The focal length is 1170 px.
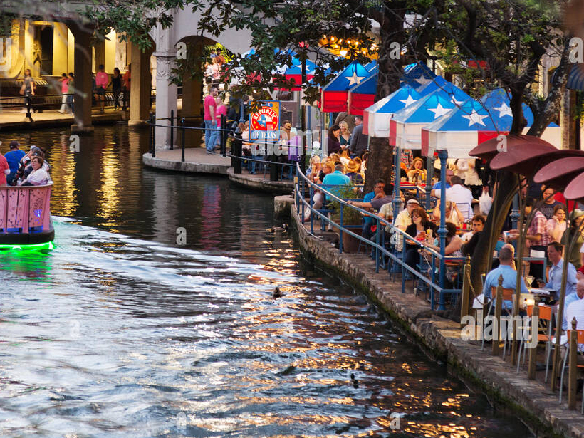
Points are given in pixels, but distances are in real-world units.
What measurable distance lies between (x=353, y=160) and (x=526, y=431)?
1380 centimetres

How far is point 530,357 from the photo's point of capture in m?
12.1

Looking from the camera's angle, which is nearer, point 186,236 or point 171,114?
point 186,236

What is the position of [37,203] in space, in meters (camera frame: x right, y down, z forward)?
(-4.36, -0.27, 19.95)

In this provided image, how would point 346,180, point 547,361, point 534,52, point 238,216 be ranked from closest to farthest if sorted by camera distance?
point 547,361 < point 534,52 < point 346,180 < point 238,216

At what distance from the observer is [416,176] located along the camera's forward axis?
911 inches

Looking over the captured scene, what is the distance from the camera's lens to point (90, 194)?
27.4m

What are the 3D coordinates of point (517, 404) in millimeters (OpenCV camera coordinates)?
(2261, 1856, 11767)

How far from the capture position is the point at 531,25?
45.9 ft

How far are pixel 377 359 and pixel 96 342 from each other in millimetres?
3480

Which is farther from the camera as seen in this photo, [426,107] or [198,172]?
[198,172]

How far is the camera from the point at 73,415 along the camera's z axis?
1169 centimetres

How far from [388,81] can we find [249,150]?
10.6 metres

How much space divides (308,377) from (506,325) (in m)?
2.32

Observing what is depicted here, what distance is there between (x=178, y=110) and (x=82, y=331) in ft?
94.9

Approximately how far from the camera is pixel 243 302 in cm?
1721

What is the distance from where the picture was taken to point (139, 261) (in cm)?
2009

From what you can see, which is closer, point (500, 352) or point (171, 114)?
point (500, 352)

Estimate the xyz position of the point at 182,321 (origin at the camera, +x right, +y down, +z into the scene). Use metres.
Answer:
(-1.48, 1.39, 15.83)

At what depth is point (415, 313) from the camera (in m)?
15.2

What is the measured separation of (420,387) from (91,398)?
3.65 meters

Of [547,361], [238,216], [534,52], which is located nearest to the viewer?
[547,361]

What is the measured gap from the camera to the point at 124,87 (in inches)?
1989
